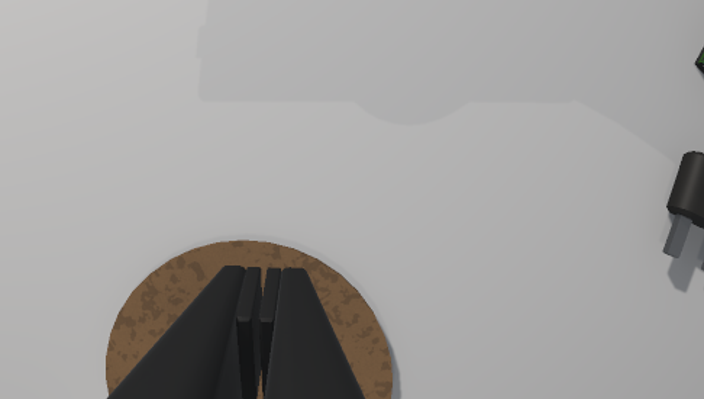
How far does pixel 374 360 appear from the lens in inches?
8.46

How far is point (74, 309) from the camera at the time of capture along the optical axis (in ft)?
0.683

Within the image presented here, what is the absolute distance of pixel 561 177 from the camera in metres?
0.221

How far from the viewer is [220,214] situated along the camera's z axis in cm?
21.1

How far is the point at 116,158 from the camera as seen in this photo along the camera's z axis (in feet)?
0.677

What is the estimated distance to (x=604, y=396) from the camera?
229 mm

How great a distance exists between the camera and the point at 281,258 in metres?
0.210

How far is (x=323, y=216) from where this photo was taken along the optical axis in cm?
21.4

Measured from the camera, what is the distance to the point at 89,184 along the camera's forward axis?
0.676ft

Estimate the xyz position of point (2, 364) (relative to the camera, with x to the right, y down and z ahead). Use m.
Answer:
(-0.134, 0.067, 0.207)
